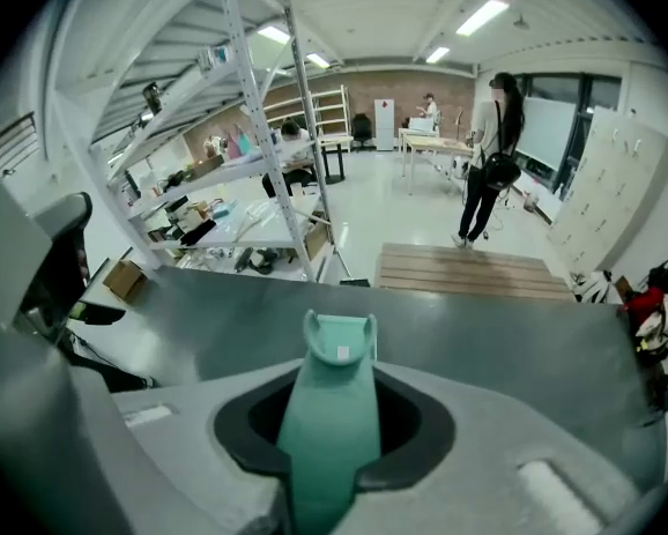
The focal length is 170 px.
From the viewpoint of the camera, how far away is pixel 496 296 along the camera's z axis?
970mm

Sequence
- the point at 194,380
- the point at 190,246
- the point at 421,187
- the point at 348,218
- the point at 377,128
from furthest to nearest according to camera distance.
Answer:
the point at 377,128 → the point at 421,187 → the point at 348,218 → the point at 190,246 → the point at 194,380

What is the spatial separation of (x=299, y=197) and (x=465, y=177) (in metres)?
3.519

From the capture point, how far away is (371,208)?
92.22 inches

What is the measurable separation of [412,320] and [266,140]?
1.040m

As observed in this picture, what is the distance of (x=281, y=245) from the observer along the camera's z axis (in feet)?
3.230

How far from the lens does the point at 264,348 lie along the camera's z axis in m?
0.833

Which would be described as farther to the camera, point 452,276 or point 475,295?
point 452,276

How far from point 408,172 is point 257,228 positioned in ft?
11.166

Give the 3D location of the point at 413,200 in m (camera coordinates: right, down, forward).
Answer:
(1.172, -1.005, 2.382)

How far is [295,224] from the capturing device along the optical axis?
0.872 metres

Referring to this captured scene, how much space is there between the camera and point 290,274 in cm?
139.9

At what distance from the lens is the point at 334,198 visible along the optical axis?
2721mm

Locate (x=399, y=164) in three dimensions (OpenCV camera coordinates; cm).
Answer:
(153.4, -245.4, 367.6)

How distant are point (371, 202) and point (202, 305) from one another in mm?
2368

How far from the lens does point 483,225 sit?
4.517 feet

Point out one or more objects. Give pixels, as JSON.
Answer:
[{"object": "person", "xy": [485, 149]}, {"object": "dustpan", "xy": [340, 335]}]

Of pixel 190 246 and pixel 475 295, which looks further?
pixel 190 246
